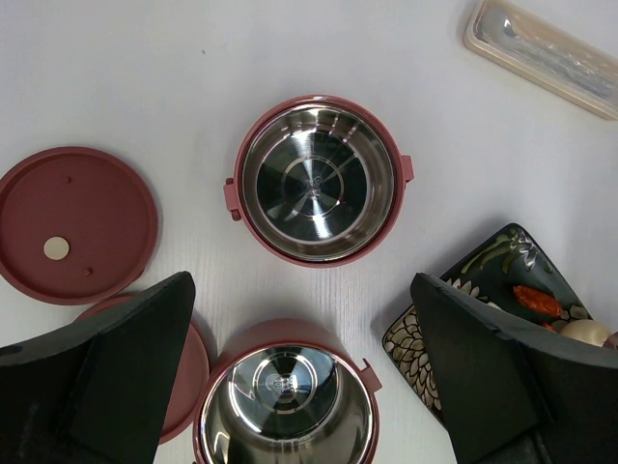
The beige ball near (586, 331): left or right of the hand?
Right.
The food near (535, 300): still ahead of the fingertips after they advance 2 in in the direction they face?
Yep.
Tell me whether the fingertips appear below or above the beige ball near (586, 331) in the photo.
Above.
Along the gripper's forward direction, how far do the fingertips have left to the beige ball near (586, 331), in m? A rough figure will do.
0.09 m.
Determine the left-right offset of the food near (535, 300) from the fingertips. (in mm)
Right 232 mm.
